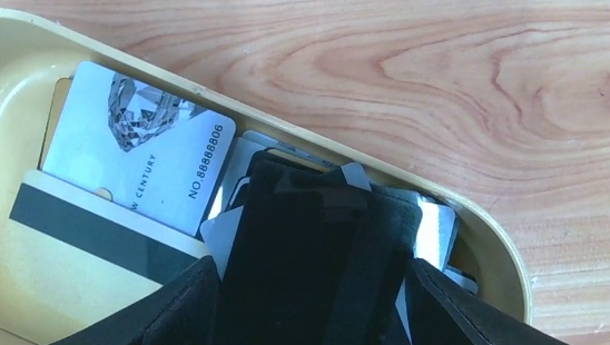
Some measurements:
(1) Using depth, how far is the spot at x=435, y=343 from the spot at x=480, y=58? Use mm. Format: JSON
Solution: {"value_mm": 104}
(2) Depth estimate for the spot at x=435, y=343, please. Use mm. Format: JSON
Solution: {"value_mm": 106}
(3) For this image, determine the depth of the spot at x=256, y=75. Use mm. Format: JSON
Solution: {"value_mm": 170}
